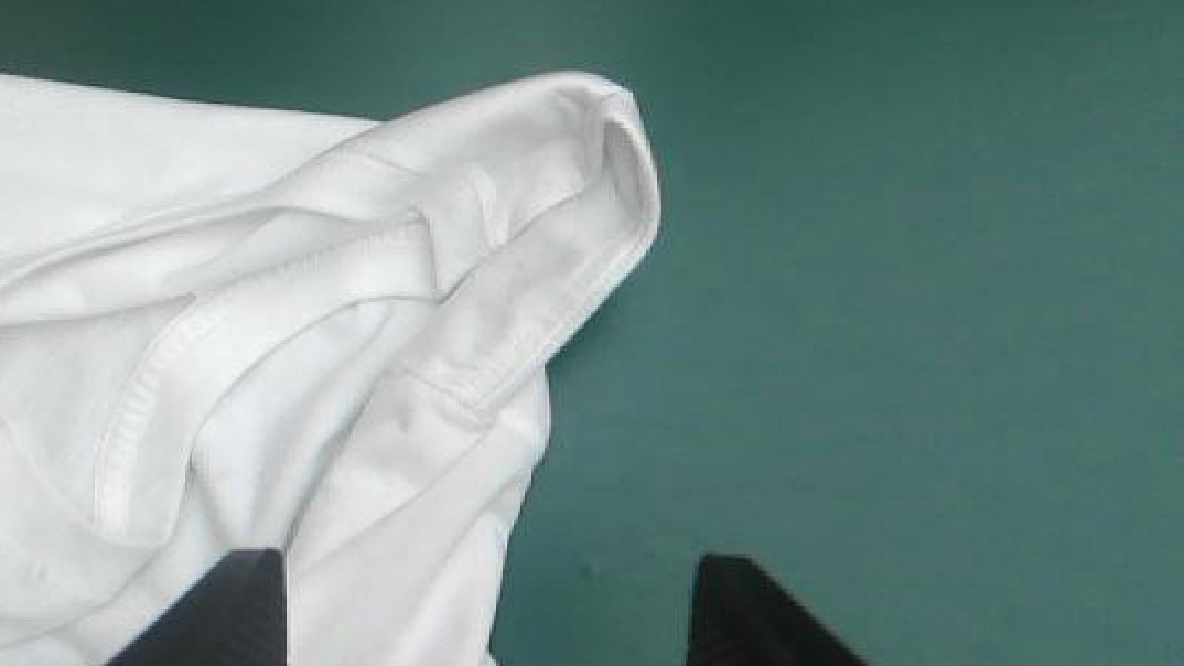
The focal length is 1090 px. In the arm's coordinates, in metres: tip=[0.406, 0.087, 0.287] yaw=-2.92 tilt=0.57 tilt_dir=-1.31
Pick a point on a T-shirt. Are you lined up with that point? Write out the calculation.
T-shirt: at (106, 376)
Where the gripper would land: (488, 597)
Gap right in the picture ≈ -0.119 m
Gap up in the picture ≈ 0.064 m
Picture right, in the arm's axes = (cos(yaw), sin(yaw)) = (cos(-2.92), sin(-2.92)) = (-0.976, -0.220)
Picture up, in the arm's axes = (-sin(yaw), cos(yaw)) = (0.220, -0.976)
Move = gap right × picture right + gap up × picture up = -0.119 × (-0.976, -0.220) + 0.064 × (0.220, -0.976) = (0.130, -0.036) m
New position = tip + move = (0.406, 0.087) + (0.130, -0.036) = (0.536, 0.051) m
Length of the move = √(0.130² + (-0.036)²) = 0.135 m
Lined up (within 0.02 m)? 0.135 ≥ 0.02, so no
